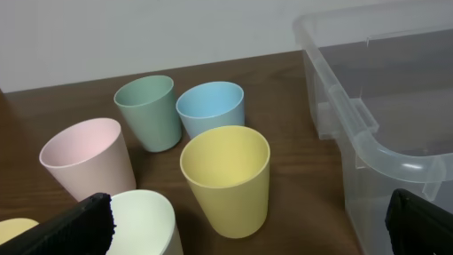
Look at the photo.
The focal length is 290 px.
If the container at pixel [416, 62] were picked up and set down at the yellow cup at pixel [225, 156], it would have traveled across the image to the left.
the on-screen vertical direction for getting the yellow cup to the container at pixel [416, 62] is up
